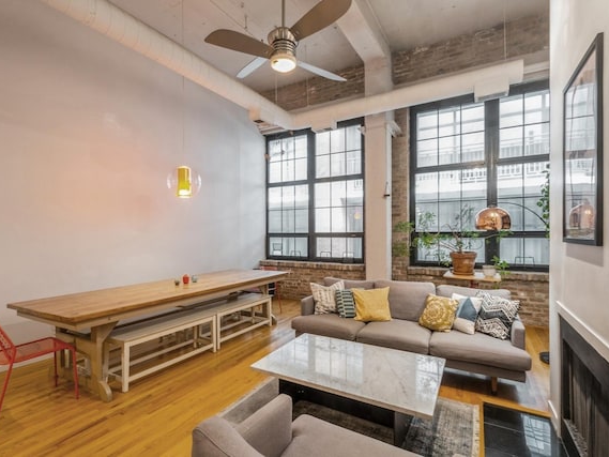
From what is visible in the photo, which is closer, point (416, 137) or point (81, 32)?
point (81, 32)

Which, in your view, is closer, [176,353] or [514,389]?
[514,389]

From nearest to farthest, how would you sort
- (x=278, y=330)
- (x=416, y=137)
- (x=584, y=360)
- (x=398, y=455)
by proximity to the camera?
1. (x=398, y=455)
2. (x=584, y=360)
3. (x=278, y=330)
4. (x=416, y=137)

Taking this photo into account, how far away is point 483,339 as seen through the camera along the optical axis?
296 centimetres

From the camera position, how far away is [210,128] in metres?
5.51

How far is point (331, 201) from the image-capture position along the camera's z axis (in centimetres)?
635

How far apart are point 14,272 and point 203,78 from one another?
3004 millimetres

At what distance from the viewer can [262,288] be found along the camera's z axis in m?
5.16

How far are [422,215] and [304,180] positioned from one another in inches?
96.6

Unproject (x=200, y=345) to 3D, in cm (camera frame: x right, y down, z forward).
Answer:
(-130, 146, 389)

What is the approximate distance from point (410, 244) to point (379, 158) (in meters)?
1.56

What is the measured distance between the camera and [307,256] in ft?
21.5

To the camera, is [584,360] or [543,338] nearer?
[584,360]

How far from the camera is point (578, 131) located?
188 centimetres

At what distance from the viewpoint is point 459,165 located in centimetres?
514

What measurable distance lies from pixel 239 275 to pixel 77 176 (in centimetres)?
236

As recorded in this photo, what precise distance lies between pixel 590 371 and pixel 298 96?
6.07 m

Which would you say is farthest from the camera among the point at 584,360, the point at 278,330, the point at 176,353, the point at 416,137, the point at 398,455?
the point at 416,137

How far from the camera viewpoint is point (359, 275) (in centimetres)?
583

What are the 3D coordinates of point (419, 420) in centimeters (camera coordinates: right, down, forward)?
(88, 148, 246)

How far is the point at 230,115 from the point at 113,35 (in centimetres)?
305

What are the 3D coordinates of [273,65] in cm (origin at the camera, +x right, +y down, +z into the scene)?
(-25, -132, 254)

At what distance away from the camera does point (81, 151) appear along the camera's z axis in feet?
12.2
